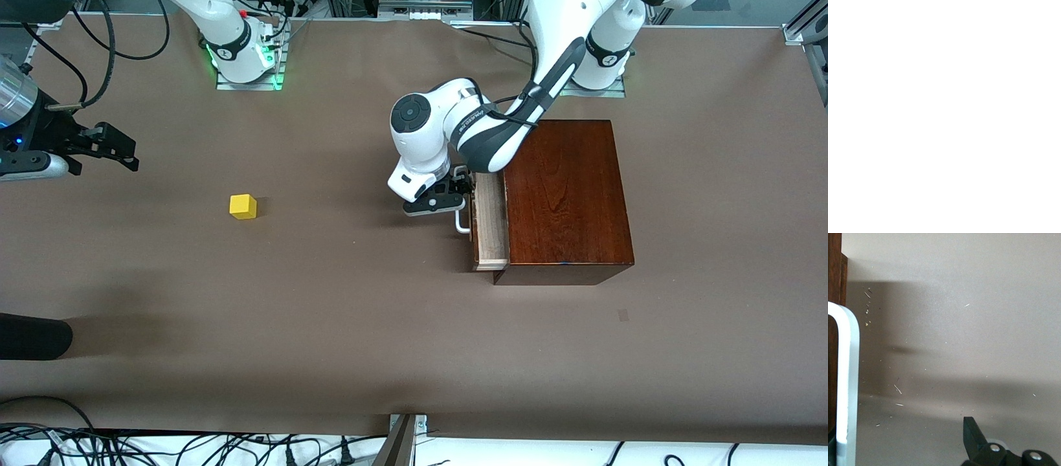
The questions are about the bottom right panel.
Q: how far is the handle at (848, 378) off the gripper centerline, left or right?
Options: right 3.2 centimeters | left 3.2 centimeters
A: left 3.2 centimeters
